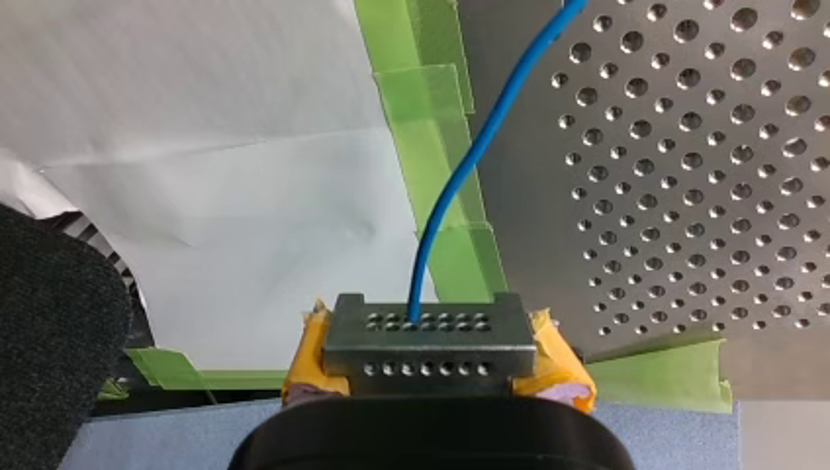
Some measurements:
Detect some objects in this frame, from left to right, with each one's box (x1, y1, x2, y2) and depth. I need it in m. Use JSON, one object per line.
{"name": "white paper sheet", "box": [0, 0, 417, 370], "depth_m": 0.336}
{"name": "green tape", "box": [98, 380, 129, 401], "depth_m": 0.545}
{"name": "green tape", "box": [127, 349, 288, 390], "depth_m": 0.510}
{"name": "green tape", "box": [354, 0, 474, 114], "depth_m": 0.259}
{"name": "green tape", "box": [376, 65, 485, 229], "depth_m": 0.281}
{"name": "green tape", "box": [429, 223, 507, 302], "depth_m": 0.344}
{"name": "green tape", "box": [587, 341, 732, 413], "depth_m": 0.357}

